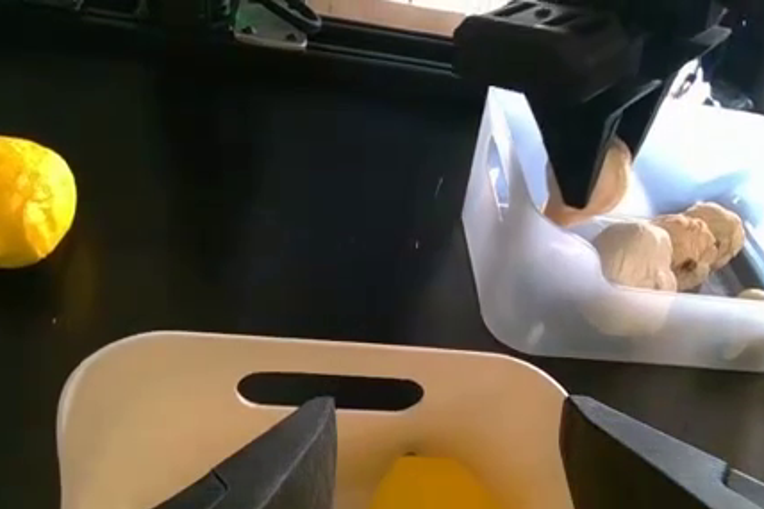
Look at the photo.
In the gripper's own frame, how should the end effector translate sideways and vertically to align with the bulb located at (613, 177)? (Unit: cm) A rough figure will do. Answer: 9 cm to the right / 2 cm up
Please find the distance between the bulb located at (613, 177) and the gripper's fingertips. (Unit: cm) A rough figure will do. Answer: roughly 22 cm
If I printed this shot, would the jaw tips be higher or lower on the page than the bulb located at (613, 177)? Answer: lower
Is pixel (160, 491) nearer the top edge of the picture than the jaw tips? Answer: no
